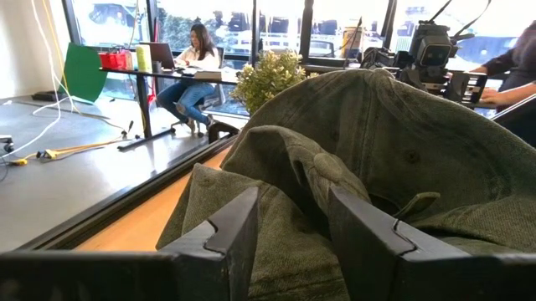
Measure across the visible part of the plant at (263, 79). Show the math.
Actual span ≈ 15.7 cm
Edges: (235, 97), (299, 58)
Span in pixels = sqrt((299 - 235)^2 + (97 - 58)^2) = 75 px
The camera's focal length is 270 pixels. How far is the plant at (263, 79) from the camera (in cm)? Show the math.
Depth = focal length * actual span / span in pixels = 270 * 15.7 / 75 = 56.5 cm
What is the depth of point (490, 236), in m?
0.123
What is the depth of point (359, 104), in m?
0.182
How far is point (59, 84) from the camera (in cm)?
373.5
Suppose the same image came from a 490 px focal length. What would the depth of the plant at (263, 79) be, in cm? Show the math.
Depth = focal length * actual span / span in pixels = 490 * 15.7 / 75 = 102.6 cm
